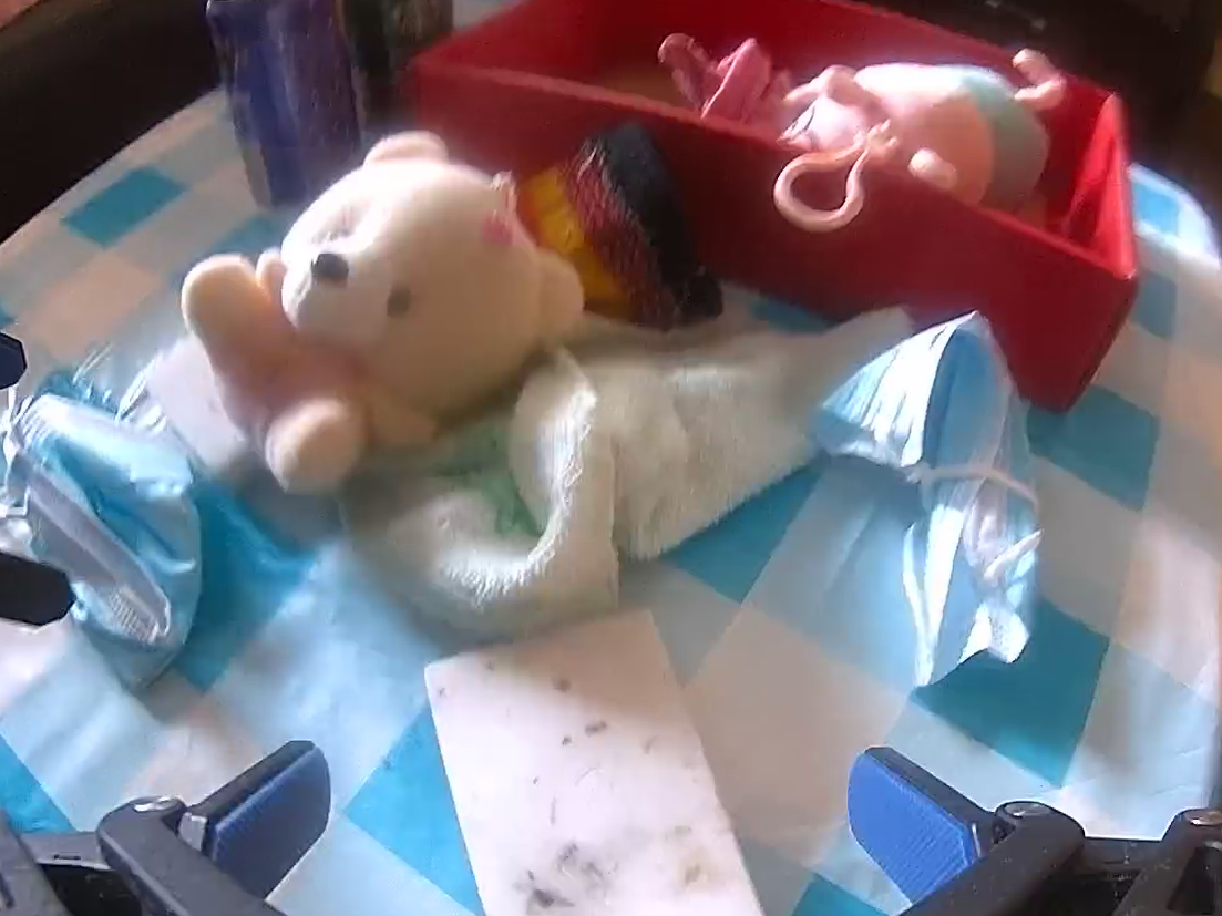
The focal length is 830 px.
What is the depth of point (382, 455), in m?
0.220
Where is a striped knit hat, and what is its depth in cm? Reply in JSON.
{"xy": [627, 226], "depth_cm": 23.7}
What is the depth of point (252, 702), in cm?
21.4
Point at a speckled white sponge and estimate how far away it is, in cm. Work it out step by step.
Location: (605, 813)
Endpoints: (465, 845), (718, 793)
Size in the image = √((718 − 465)² + (845 − 793)²) = 258 px
True size ≈ 5.8 cm
Distance from the camera = focal length × true size ÷ size in the image = 830 × 5.8 ÷ 258 = 18.7 cm
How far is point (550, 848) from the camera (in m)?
0.176
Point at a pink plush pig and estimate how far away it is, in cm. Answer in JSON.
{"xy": [937, 126], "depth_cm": 23.4}
